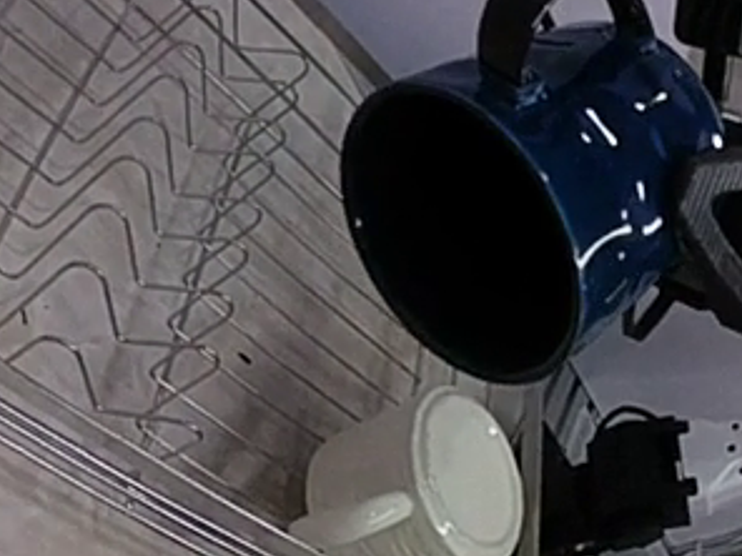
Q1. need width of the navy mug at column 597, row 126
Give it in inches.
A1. I'd estimate 4.3 inches.

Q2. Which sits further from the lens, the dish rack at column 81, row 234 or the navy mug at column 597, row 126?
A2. The dish rack is further away.

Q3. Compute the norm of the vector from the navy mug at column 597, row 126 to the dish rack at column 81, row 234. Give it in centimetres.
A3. Straight line: 31.8 centimetres.

